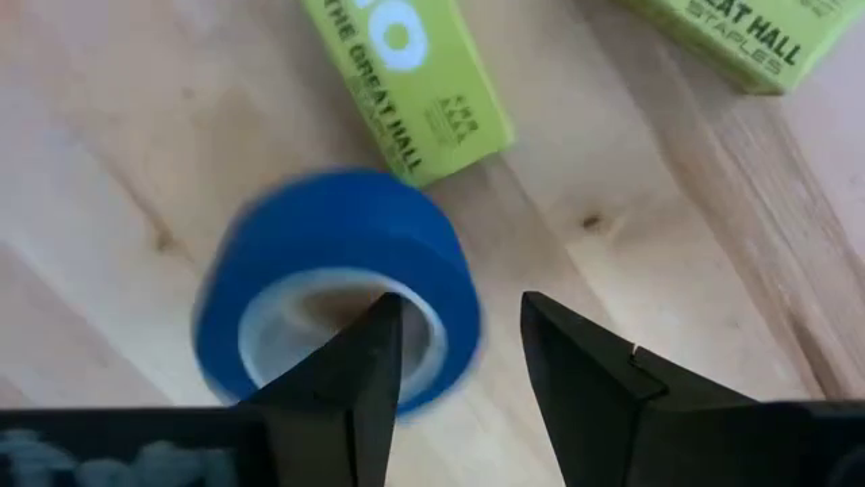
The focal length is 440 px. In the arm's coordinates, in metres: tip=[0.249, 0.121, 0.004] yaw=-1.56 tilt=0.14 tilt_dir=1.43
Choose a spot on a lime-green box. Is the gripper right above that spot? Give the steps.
Lime-green box: pixel (764, 38)
Where the gripper would land: (473, 317)
Gap right in the picture ≈ 0.059 m
Gap up in the picture ≈ 0.064 m
Picture right, in the arm's axes = (cos(yaw), sin(yaw)) = (cos(-1.56), sin(-1.56)) = (0.011, -1.000)
Picture up, in the arm's axes = (-sin(yaw), cos(yaw)) = (1.000, 0.011)
Move = gap right × picture right + gap up × picture up = 0.059 × (0.011, -1.000) + 0.064 × (1.000, 0.011) = (0.065, -0.058) m
Target = tip + move = (0.249, 0.121) + (0.065, -0.058) = (0.314, 0.063) m
Distance to move = √(0.065² + (-0.058)²) = 0.087 m
Lined up (within 0.02 m)? 0.087 ≥ 0.02, so no
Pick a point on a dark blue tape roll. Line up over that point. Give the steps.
Dark blue tape roll: pixel (349, 218)
Where the gripper would land: (473, 317)
Gap right in the picture ≈ -0.025 m
Gap up in the picture ≈ 0.028 m
Picture right, in the arm's axes = (cos(yaw), sin(yaw)) = (cos(-1.56), sin(-1.56)) = (0.011, -1.000)
Picture up, in the arm's axes = (-sin(yaw), cos(yaw)) = (1.000, 0.011)
Move = gap right × picture right + gap up × picture up = -0.025 × (0.011, -1.000) + 0.028 × (1.000, 0.011) = (0.028, 0.025) m
Target = tip + move = (0.249, 0.121) + (0.028, 0.025) = (0.277, 0.146) m
Distance to move = √(0.028² + 0.025²) = 0.038 m
Already lined up (within 0.02 m)? 0.038 ≥ 0.02, so no
